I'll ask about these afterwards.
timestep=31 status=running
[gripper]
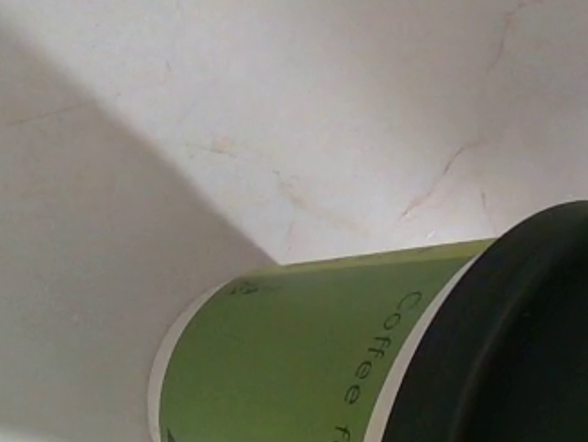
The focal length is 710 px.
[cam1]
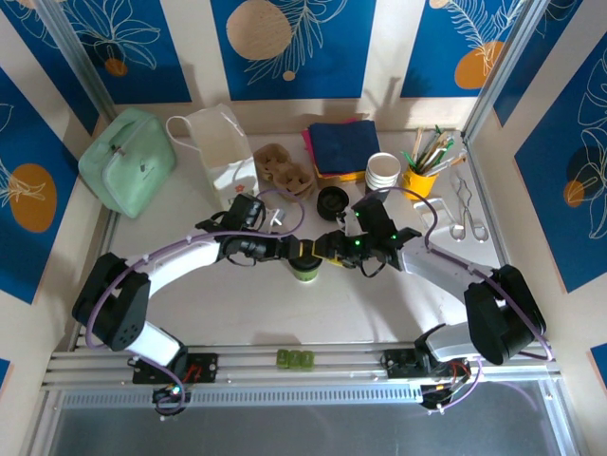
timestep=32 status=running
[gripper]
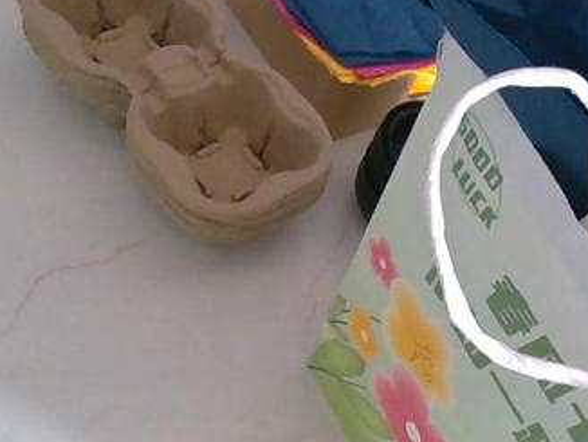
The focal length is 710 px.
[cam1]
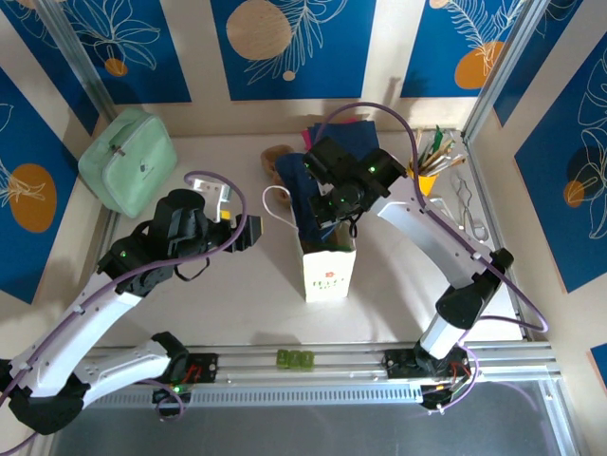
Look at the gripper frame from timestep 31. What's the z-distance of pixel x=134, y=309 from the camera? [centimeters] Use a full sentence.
The camera sees pixel x=134, y=309 at a depth of 17.0 centimeters.

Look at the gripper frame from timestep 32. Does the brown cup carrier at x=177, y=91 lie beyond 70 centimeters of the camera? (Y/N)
N.

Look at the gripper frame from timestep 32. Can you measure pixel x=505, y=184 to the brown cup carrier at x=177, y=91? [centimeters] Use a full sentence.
As the crow flies, pixel x=505, y=184 to the brown cup carrier at x=177, y=91 is 27.2 centimeters.

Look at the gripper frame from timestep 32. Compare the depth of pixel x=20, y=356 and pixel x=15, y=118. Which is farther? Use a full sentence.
Seen from the camera, of pixel x=20, y=356 and pixel x=15, y=118 the further one is pixel x=15, y=118.

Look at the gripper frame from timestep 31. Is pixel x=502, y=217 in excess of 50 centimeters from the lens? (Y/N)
N.

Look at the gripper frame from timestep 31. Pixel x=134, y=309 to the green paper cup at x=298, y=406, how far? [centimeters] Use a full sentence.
The green paper cup at x=298, y=406 lies at a distance from pixel x=134, y=309 of about 7.6 centimeters.

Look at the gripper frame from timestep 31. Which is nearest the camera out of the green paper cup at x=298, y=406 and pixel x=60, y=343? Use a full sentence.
In the comparison between the green paper cup at x=298, y=406 and pixel x=60, y=343, the closer to the camera is the green paper cup at x=298, y=406.

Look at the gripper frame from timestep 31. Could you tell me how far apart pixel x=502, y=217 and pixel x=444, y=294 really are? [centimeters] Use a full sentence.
The distance from pixel x=502, y=217 to pixel x=444, y=294 is 15.7 centimeters.

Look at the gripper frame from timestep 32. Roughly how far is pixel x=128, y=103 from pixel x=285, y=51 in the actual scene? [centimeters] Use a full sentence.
Between pixel x=128, y=103 and pixel x=285, y=51, the distance is 13.2 centimeters.

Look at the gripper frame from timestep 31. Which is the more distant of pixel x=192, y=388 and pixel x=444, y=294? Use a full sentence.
Out of pixel x=192, y=388 and pixel x=444, y=294, the one further from the camera is pixel x=192, y=388.

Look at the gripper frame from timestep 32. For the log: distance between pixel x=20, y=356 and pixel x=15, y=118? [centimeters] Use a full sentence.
The direct distance between pixel x=20, y=356 and pixel x=15, y=118 works out to 16.4 centimeters.

